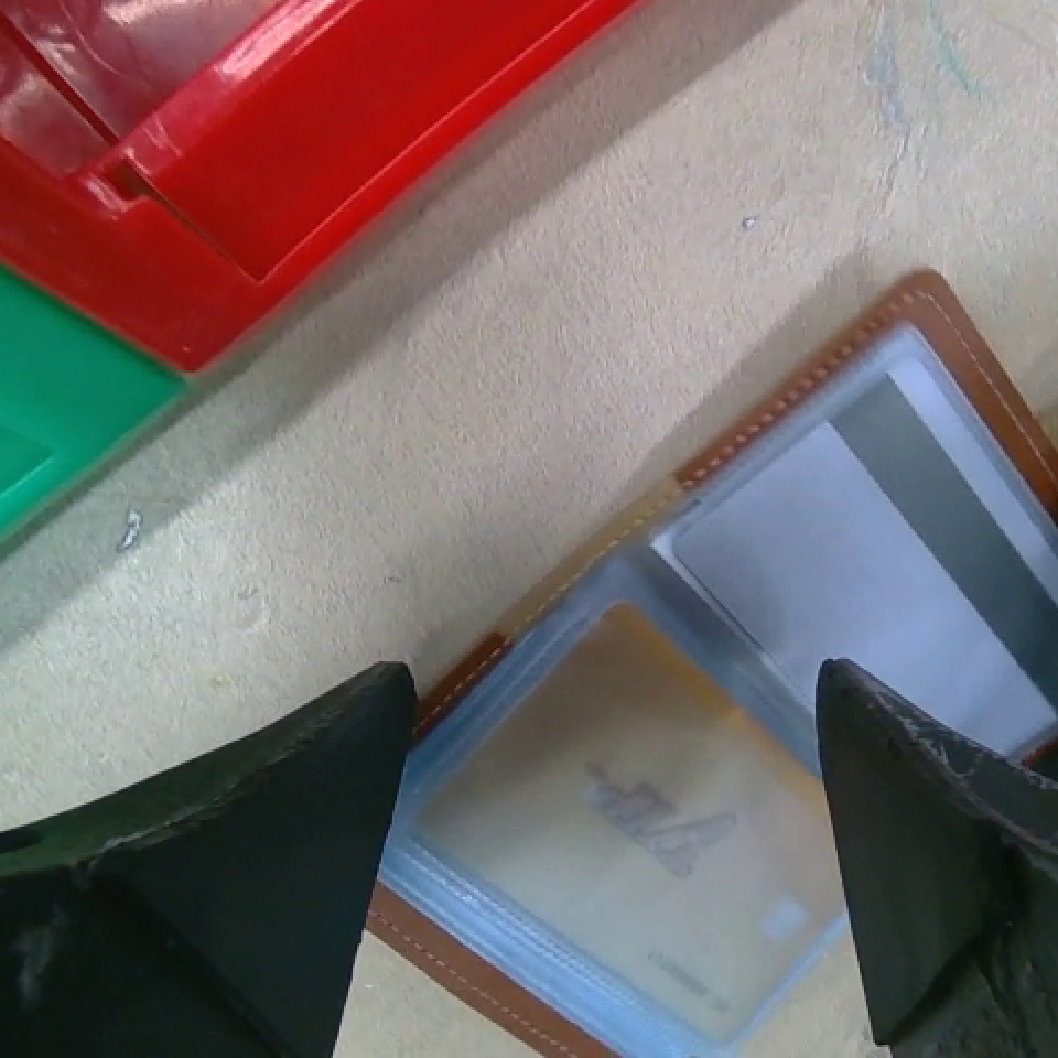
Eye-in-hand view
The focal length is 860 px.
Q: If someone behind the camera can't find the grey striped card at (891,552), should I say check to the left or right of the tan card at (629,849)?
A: right
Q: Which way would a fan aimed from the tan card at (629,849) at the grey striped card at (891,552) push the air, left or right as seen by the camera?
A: right
